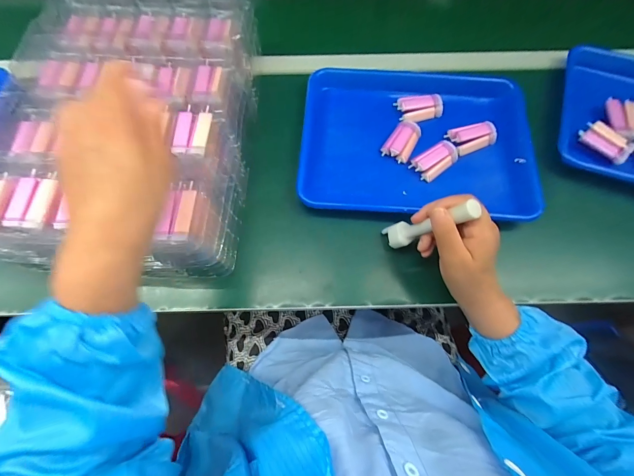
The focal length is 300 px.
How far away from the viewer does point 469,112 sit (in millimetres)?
472

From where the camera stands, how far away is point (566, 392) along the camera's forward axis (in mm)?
315

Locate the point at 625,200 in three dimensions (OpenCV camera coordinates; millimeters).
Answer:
(473, -57, 458)

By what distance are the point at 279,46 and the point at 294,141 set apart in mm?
503

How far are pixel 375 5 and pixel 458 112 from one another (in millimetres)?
511

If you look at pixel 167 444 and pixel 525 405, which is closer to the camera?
pixel 167 444

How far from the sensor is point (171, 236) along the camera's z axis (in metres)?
0.310

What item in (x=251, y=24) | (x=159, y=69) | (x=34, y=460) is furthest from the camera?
(x=251, y=24)

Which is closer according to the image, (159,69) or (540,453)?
(540,453)

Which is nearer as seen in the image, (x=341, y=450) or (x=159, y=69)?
(x=341, y=450)

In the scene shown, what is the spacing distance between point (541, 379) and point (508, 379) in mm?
31

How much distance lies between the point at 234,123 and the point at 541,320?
0.442 meters

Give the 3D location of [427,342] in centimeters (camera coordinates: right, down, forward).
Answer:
(18.0, 17.0, 48.5)

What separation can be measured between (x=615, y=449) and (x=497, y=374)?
0.336 ft

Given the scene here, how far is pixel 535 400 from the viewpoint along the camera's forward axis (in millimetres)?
318

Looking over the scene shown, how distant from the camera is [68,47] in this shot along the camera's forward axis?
0.424m

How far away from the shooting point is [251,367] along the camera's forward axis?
0.465 m

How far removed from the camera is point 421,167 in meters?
0.429

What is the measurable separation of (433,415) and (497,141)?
1.293 feet

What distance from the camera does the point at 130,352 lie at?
225 mm

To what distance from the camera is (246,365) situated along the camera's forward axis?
1.567 feet

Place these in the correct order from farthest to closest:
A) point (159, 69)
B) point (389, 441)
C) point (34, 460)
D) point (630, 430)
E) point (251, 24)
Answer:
point (251, 24) → point (159, 69) → point (630, 430) → point (389, 441) → point (34, 460)

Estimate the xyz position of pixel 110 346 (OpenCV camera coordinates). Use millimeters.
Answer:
(-148, 78, 214)
